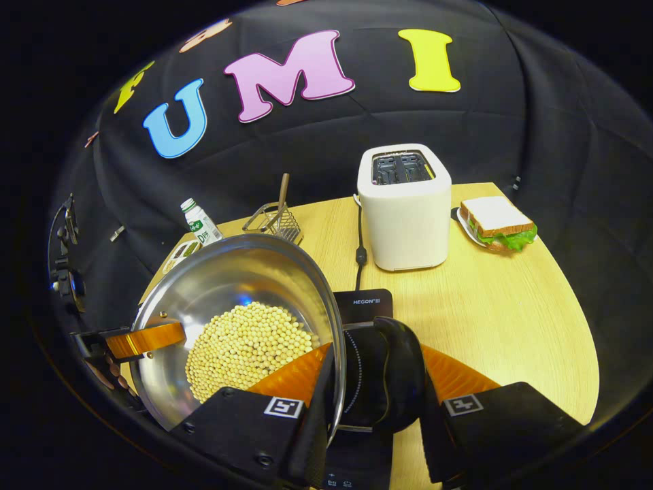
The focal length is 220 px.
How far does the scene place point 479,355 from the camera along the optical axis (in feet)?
0.608

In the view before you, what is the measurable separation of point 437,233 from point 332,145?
509 millimetres

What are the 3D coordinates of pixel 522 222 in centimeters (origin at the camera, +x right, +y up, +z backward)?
(32.1, 4.8, -25.0)

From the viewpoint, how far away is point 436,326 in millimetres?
245

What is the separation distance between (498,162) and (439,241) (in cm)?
62.9

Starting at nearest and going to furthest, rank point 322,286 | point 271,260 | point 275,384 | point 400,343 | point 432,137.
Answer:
point 275,384
point 400,343
point 322,286
point 271,260
point 432,137

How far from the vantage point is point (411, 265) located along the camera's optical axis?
322 mm

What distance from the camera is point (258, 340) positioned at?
7.82 inches

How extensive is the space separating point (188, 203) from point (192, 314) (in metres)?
0.359

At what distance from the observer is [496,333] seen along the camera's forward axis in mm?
195

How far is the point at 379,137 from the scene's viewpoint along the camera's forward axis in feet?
1.923

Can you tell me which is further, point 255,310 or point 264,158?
point 264,158

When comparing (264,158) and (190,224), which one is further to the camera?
(264,158)

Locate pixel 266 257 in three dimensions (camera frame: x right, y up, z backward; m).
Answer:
(-0.058, -0.013, -0.205)

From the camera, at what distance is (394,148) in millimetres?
374

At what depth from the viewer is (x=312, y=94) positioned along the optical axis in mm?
504

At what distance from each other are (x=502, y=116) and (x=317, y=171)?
701 mm

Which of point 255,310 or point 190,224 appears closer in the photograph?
point 255,310

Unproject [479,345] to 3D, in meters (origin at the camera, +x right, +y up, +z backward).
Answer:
(0.188, -0.148, -0.195)

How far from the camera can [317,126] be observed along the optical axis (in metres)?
0.583

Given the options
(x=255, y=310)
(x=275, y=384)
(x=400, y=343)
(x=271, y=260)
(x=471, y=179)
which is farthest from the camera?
(x=471, y=179)

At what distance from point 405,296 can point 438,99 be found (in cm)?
65.1

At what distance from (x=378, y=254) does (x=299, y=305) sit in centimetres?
17.9
